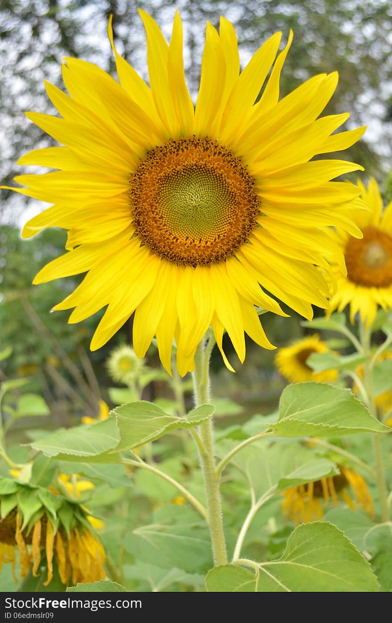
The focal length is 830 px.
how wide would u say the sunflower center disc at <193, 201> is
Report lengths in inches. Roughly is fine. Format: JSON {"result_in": 4}
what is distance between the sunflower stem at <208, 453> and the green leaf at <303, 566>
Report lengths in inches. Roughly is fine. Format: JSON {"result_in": 4}
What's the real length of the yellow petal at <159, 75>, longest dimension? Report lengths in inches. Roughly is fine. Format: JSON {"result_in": 3}
